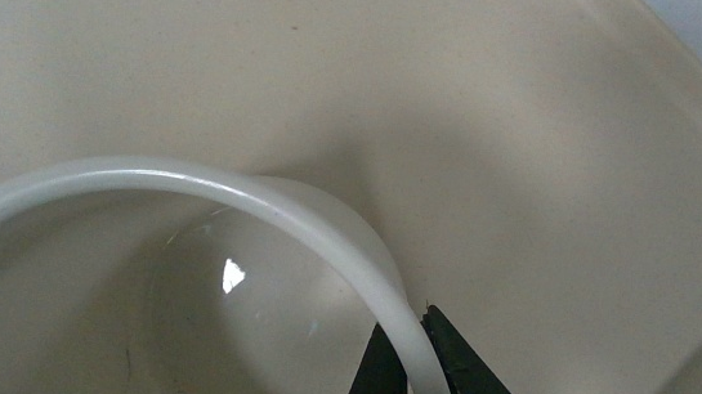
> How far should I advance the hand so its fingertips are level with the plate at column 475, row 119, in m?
Around 0.091m to go.
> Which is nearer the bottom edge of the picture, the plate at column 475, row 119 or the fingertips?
The fingertips are nearer the bottom of the picture than the plate at column 475, row 119.
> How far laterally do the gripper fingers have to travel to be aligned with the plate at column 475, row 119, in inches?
My estimate is 1.4in to the right.
